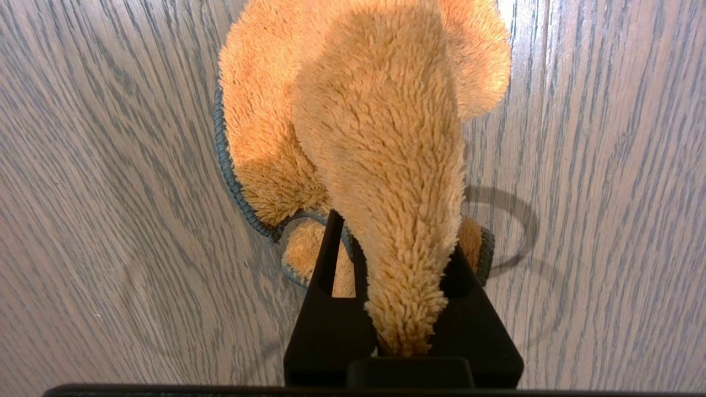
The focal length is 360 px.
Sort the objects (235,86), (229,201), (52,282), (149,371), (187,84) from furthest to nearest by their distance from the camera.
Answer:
(149,371) → (52,282) → (229,201) → (187,84) → (235,86)

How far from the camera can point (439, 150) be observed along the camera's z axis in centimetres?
7.6

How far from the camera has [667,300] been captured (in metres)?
0.184

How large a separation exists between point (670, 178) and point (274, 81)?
17.7cm

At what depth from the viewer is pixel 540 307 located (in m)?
0.189

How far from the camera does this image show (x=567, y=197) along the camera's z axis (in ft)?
0.522

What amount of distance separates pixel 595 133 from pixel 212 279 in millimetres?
196

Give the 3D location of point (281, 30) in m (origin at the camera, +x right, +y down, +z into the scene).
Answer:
(-0.022, -0.054, 0.113)

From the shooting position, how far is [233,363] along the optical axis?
0.215m

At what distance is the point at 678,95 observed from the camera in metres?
0.138

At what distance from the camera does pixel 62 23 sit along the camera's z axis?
133mm

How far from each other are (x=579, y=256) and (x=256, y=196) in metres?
0.161

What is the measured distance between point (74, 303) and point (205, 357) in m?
0.080

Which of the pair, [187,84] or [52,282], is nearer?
[187,84]

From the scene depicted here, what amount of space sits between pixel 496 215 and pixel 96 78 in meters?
0.184

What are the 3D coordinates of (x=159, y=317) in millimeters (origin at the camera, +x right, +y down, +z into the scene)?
(-110, 69, 200)

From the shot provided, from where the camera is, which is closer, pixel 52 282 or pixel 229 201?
pixel 229 201

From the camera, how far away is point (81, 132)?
0.152 m

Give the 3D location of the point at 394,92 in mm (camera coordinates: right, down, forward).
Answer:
(10, -23, 77)

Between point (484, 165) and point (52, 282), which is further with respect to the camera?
point (52, 282)

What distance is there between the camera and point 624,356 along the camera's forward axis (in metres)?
0.205

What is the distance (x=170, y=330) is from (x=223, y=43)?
16.4 centimetres

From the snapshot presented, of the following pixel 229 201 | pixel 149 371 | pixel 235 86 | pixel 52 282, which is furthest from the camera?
pixel 149 371
